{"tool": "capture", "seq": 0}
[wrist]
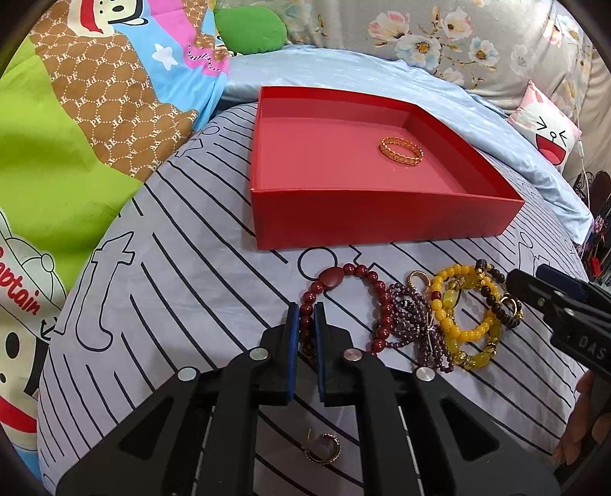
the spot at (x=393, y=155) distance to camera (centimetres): 24.2
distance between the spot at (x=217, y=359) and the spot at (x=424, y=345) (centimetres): 11.4
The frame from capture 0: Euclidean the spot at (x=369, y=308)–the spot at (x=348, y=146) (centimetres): 19.4
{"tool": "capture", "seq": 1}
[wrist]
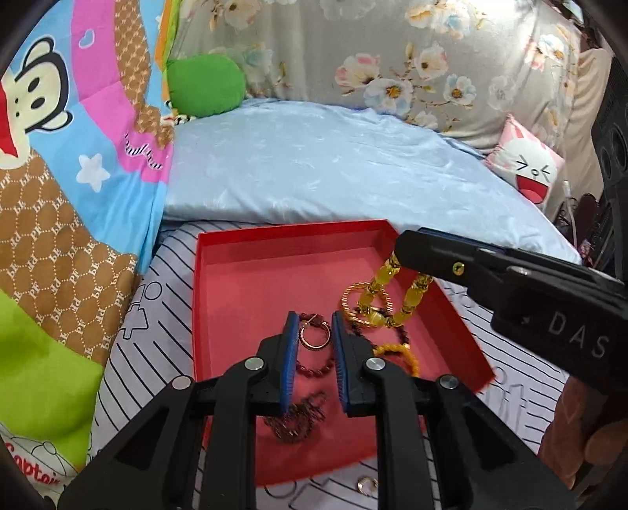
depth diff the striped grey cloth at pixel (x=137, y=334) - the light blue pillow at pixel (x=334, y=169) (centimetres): -25.0
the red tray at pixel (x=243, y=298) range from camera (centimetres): 24.7
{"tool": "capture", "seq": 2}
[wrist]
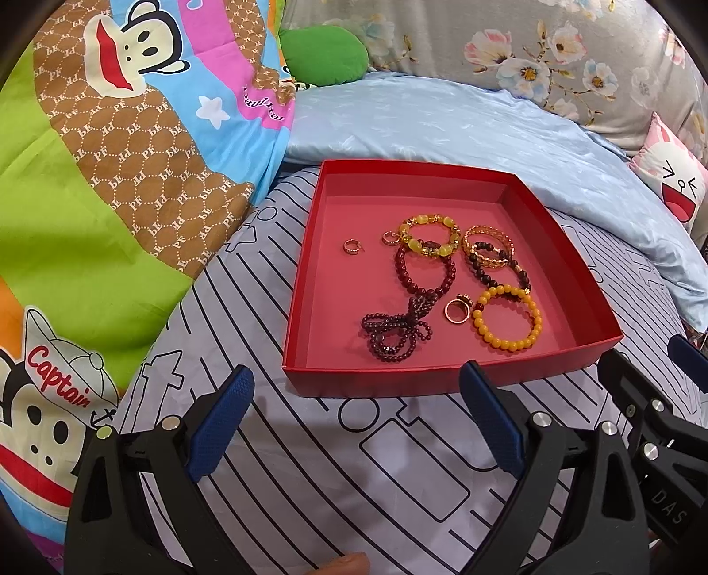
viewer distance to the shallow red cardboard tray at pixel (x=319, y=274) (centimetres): 23.3
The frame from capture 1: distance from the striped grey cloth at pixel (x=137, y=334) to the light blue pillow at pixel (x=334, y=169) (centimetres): 41.3
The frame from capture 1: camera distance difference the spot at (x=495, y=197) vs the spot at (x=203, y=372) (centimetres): 40.4
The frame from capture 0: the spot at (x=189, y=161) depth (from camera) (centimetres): 21.0
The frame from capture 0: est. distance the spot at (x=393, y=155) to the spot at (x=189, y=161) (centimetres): 22.4
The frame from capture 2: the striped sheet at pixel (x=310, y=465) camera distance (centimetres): 13.8
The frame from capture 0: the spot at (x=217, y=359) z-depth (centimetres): 10.7
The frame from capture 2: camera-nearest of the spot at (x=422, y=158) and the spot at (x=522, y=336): spot at (x=522, y=336)
